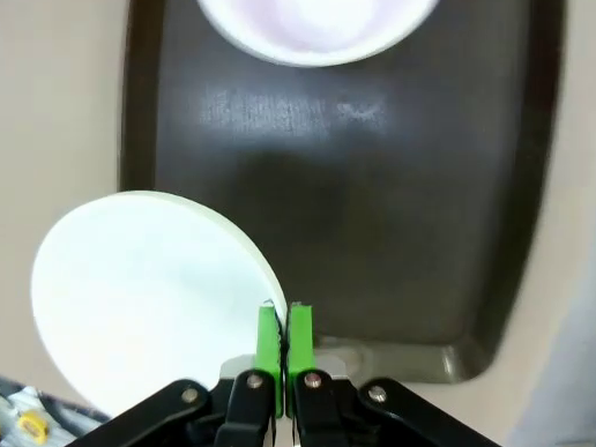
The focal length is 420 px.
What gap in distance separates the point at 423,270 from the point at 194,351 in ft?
0.599

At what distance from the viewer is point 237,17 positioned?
15.6cm

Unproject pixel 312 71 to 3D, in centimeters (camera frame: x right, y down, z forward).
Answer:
(1.0, -9.9, 26.1)

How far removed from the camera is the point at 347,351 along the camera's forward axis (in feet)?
1.039

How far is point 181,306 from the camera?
0.575 ft

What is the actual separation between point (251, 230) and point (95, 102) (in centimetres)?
15.3

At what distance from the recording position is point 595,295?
48.23 inches

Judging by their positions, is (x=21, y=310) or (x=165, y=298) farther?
(x=21, y=310)

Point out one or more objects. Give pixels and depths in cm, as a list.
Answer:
- bowl (147,298): 17.4 cm
- tray (366,217): 28.8 cm

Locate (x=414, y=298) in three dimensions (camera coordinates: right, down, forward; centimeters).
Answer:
(8.7, 5.6, 30.5)

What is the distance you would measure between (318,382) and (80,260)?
11.4 centimetres

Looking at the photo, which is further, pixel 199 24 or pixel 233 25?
pixel 199 24

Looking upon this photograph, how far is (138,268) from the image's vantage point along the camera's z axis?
167mm

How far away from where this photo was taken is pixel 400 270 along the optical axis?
299mm

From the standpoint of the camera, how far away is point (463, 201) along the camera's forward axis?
0.279 meters

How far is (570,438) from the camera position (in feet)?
4.692

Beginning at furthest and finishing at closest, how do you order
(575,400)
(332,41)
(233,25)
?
(575,400), (332,41), (233,25)

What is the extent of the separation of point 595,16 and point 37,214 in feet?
1.568
